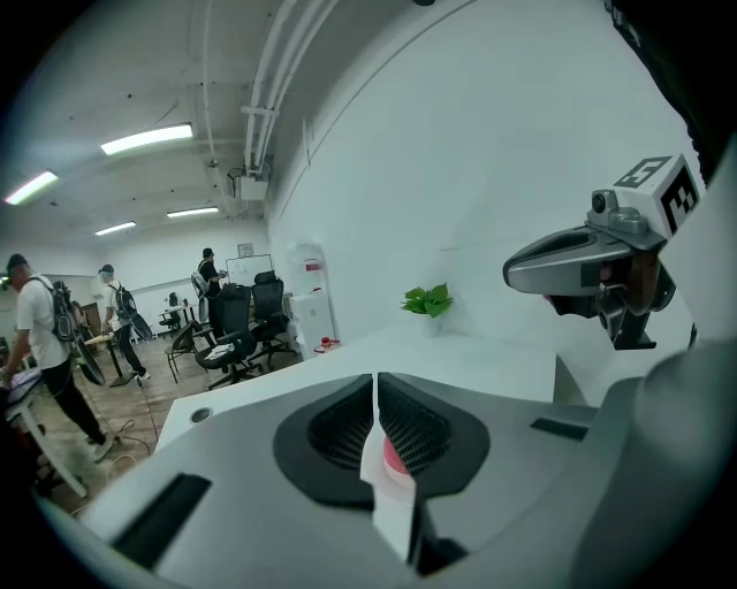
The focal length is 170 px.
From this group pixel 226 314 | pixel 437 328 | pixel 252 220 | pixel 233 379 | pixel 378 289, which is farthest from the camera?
pixel 252 220

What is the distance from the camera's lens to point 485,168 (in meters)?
0.409

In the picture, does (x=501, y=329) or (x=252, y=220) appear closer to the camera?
(x=501, y=329)

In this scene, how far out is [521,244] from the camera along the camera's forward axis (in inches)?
15.18

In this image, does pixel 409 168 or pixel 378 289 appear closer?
pixel 409 168

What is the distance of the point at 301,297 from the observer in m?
1.413

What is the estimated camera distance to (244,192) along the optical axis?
106.65 inches

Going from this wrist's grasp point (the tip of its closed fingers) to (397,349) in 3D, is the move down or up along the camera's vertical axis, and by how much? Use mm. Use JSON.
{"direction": "down", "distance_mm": 141}

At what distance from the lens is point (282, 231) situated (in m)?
2.777

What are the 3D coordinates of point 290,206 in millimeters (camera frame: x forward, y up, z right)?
(2163, 1171, -1100)

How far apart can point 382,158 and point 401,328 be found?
2.681 feet

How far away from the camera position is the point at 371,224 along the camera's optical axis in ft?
2.928

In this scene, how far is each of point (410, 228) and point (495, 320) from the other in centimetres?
47.7

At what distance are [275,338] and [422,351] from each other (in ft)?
6.885

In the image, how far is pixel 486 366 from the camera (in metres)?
0.377

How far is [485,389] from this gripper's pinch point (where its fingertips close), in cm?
35.1

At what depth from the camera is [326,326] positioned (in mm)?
1481

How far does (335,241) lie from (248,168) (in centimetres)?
236.7

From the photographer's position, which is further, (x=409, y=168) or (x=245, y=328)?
(x=245, y=328)

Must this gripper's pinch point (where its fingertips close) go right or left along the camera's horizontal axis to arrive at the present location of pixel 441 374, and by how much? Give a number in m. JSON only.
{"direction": "right", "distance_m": 0.171}

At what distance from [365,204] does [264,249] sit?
183.13 inches

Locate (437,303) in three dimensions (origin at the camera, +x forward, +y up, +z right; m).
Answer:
(0.561, -0.044, 0.227)

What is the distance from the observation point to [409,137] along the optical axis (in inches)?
23.17

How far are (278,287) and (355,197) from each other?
5.643 feet

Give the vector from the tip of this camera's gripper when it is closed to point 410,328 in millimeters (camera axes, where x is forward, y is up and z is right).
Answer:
(591, -106, 162)

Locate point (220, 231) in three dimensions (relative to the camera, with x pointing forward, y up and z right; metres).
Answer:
(3.547, 1.515, -3.855)

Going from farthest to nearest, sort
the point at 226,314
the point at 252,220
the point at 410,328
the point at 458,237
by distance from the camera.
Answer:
the point at 252,220 → the point at 226,314 → the point at 410,328 → the point at 458,237
